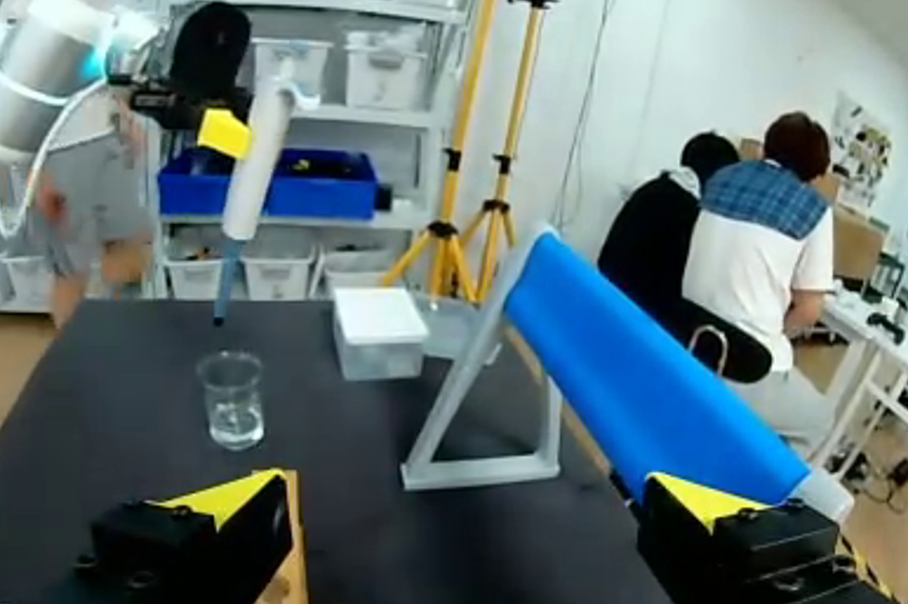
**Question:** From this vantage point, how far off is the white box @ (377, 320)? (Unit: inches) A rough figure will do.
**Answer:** 24

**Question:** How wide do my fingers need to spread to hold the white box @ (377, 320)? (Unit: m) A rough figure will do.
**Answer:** 0.11

